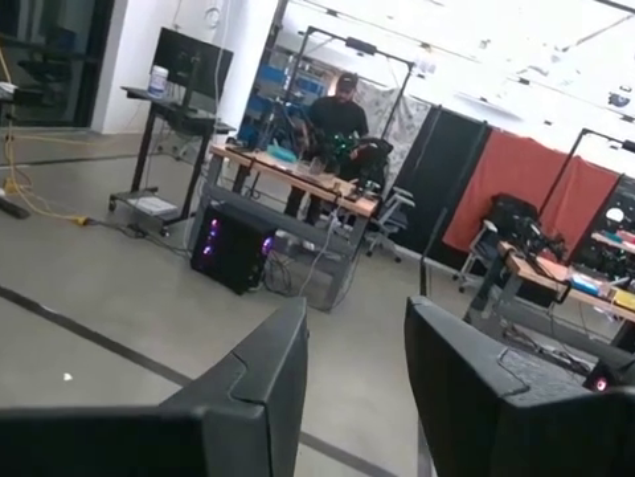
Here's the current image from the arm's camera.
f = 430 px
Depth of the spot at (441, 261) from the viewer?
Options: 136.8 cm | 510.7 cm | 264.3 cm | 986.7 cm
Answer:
510.7 cm
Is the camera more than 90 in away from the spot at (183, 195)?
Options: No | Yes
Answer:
Yes
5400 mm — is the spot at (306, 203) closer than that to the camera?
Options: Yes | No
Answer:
Yes
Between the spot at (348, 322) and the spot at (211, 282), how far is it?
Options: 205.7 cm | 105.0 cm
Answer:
105.0 cm
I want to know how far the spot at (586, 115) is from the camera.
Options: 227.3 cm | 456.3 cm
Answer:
456.3 cm
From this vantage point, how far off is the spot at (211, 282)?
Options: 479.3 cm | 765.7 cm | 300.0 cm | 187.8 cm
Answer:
300.0 cm
